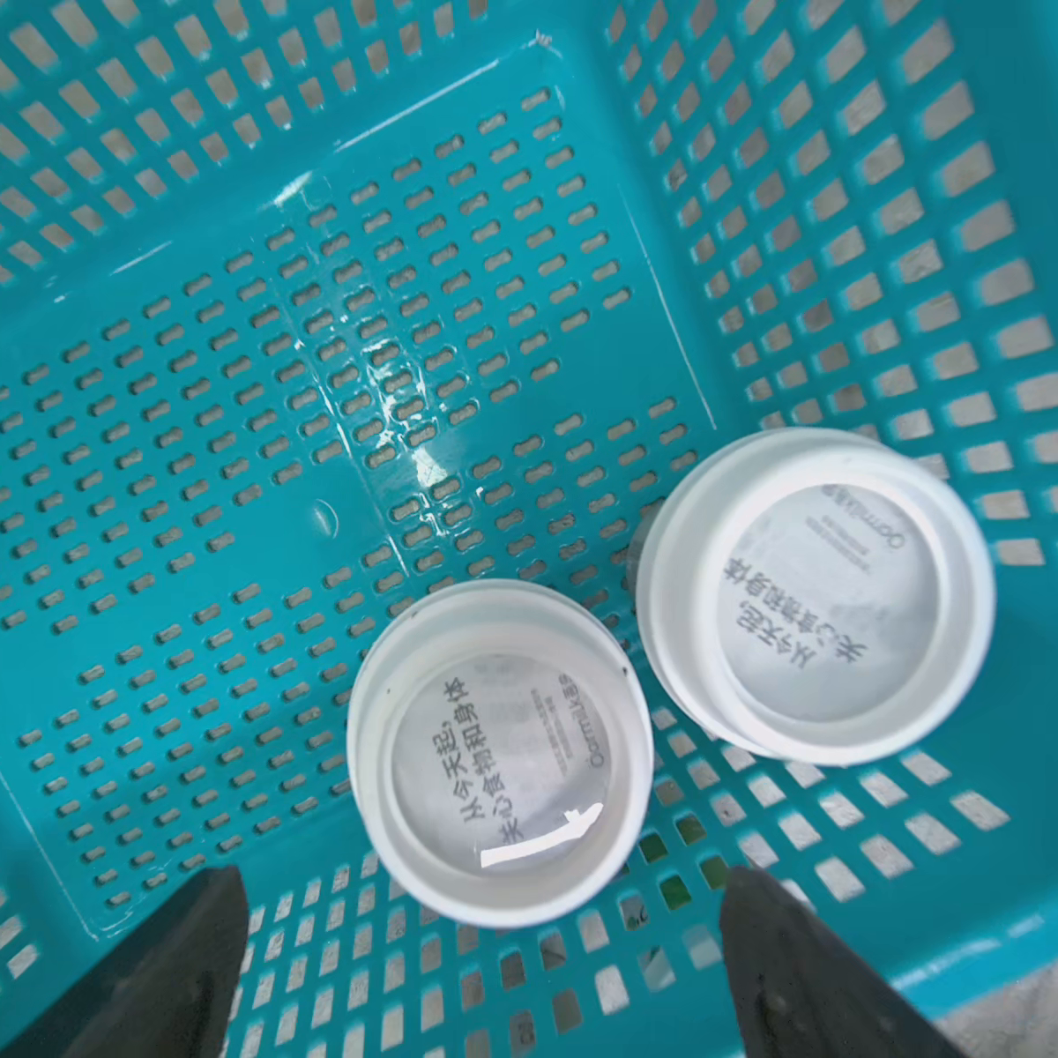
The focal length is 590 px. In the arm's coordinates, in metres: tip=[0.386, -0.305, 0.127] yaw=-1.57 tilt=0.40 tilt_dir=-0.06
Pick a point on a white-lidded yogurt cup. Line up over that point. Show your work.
White-lidded yogurt cup: pixel (501, 725)
Going straight down, the gripper lands at: (484, 779)
Error right in the image ≈ 0.003 m
Error up in the image ≈ 0.012 m
Image right, in the arm's axes = (cos(yaw), sin(yaw)) = (cos(-1.57), sin(-1.57)) = (0.001, -1.000)
Image up, in the arm's axes = (-sin(yaw), cos(yaw)) = (1.000, 0.001)
Move = error right * image right + error up * image up = 0.003 * (0.001, -1.000) + 0.012 * (1.000, 0.001) = (0.012, -0.003) m
New position = tip + move = (0.386, -0.305) + (0.012, -0.003) = (0.398, -0.308) m
Distance to move = sqrt(0.012^2 + (-0.003)^2) = 0.012 m
Lined up before moving (within 0.02 m)? 0.012 < 0.02, so yes
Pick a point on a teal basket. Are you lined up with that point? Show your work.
Teal basket: pixel (189, 324)
Going straight down, the gripper lands at: (484, 779)
Error right in the image ≈ -0.093 m
Error up in the image ≈ 0.113 m
Image right, in the arm's axes = (cos(yaw), sin(yaw)) = (cos(-1.57), sin(-1.57)) = (0.001, -1.000)
Image up, in the arm's axes = (-sin(yaw), cos(yaw)) = (1.000, 0.001)
Move = error right * image right + error up * image up = -0.093 * (0.001, -1.000) + 0.113 * (1.000, 0.001) = (0.113, 0.093) m
New position = tip + move = (0.386, -0.305) + (0.113, 0.093) = (0.499, -0.212) m
Distance to move = sqrt(0.113^2 + 0.093^2) = 0.146 m
Lined up (within 0.02 m)? 0.146 >= 0.02, so no
